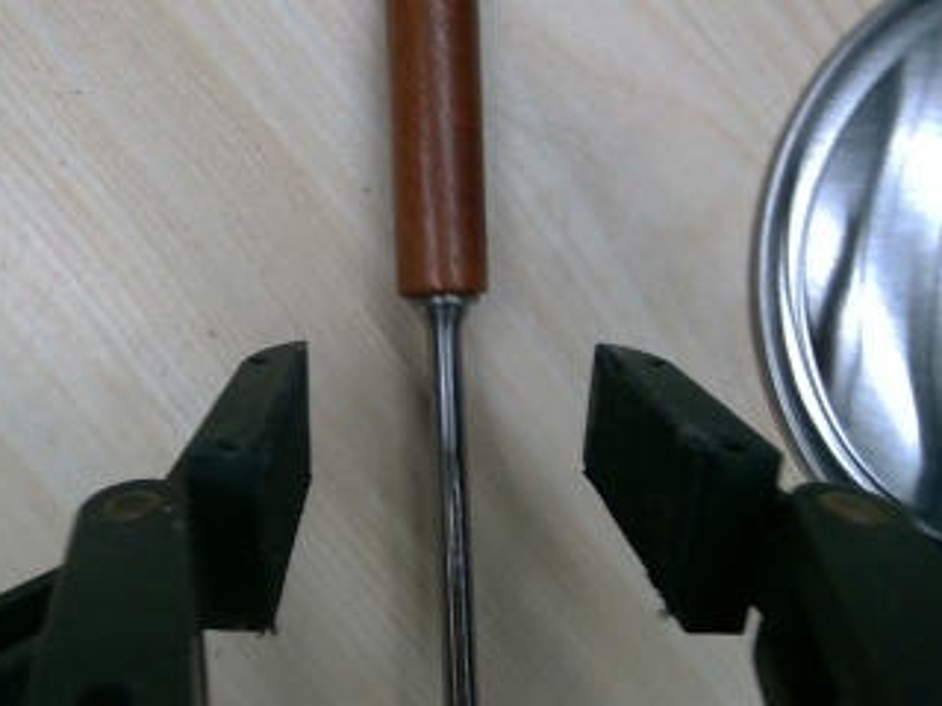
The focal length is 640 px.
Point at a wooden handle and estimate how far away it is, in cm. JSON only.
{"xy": [431, 216], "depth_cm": 11.6}
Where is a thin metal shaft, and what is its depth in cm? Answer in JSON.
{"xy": [443, 310], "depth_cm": 10.2}
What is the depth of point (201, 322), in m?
0.13
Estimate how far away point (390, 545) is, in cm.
13.6
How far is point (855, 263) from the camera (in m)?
0.14
